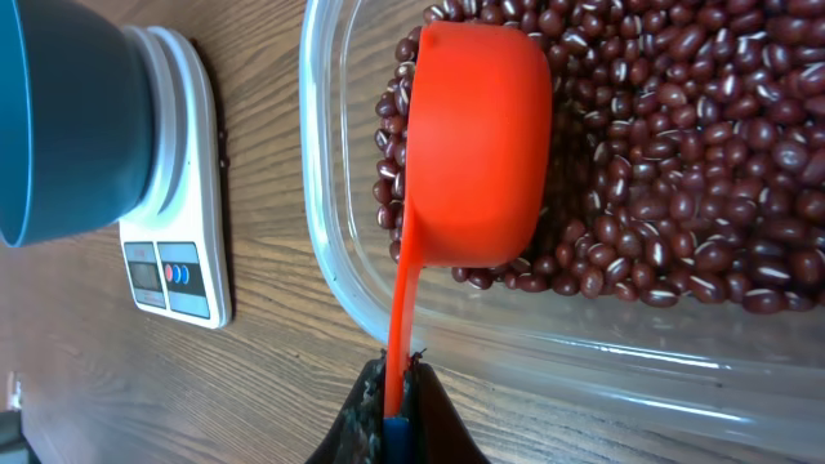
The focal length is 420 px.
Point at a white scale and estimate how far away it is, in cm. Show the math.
Pixel: (170, 227)
Edges: (156, 27), (180, 320)
Size in the image = √((180 - 156)² + (320 - 27)²) = 294 px
True size ≈ 21.2 cm
Distance = focal length × true size / size in the image = 420 × 21.2 / 294 = 30.3 cm
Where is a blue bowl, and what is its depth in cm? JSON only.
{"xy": [75, 101], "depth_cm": 22.1}
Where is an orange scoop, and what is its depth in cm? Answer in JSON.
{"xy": [480, 103], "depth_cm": 9.2}
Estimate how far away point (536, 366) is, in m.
0.16
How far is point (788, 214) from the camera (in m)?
0.09
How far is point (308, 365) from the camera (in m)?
0.25
